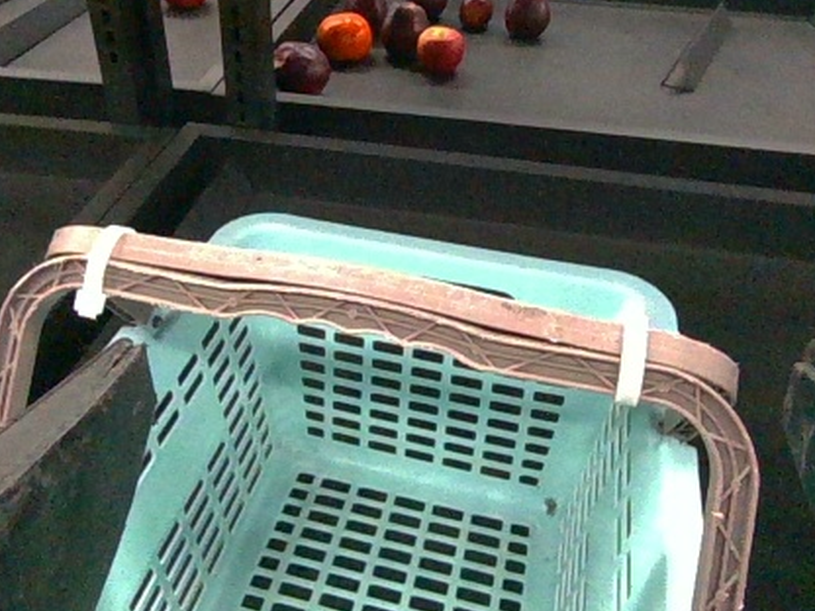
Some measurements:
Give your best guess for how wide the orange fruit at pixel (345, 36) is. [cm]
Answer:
9.2 centimetres
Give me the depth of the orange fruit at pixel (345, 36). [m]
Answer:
1.258 metres
